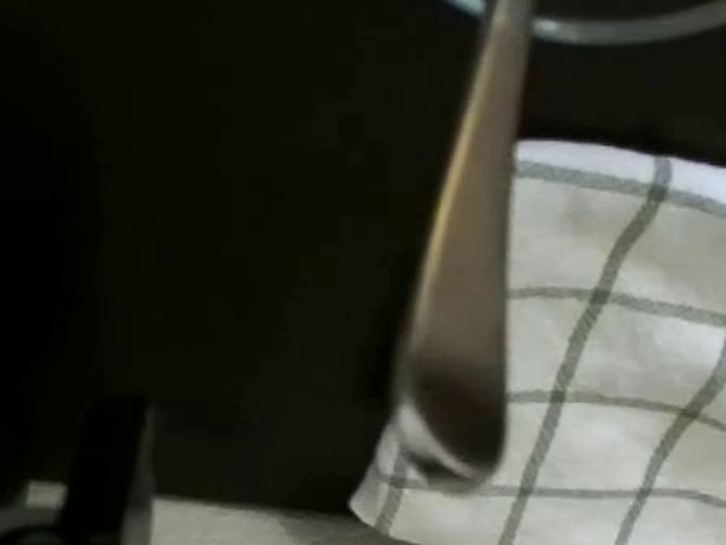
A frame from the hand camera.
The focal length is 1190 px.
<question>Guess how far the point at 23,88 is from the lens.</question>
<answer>Approximately 29.1 cm</answer>
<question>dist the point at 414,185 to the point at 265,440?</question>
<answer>Approximately 11.8 cm</answer>
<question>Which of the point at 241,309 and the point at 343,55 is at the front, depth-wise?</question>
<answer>The point at 343,55</answer>
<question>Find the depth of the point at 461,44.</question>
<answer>Approximately 28.3 cm</answer>
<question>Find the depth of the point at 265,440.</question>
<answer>Approximately 38.8 cm</answer>
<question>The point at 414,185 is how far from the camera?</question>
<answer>Approximately 31.3 cm</answer>
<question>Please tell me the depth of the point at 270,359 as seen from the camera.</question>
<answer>Approximately 36.0 cm</answer>
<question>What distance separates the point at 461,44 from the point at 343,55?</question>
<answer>Approximately 2.8 cm</answer>
